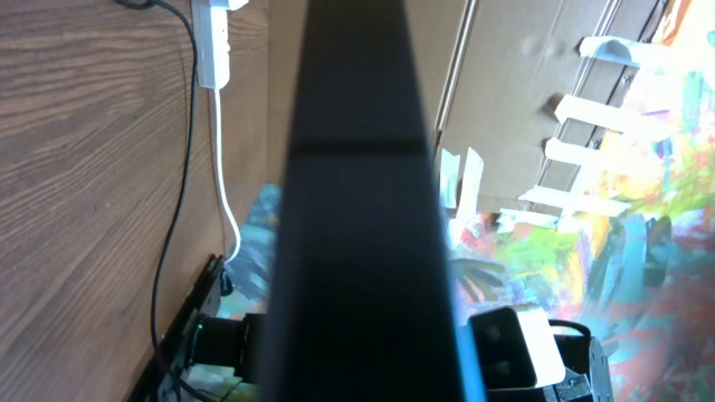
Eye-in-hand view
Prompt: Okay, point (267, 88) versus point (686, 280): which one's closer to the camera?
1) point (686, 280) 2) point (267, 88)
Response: 2) point (267, 88)

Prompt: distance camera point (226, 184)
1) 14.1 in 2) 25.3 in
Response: 2) 25.3 in

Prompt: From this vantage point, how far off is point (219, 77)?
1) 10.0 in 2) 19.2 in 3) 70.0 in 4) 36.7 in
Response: 2) 19.2 in

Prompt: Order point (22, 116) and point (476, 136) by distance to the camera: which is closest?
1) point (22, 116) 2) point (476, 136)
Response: 1) point (22, 116)

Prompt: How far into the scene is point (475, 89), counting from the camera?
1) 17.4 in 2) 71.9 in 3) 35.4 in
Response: 3) 35.4 in

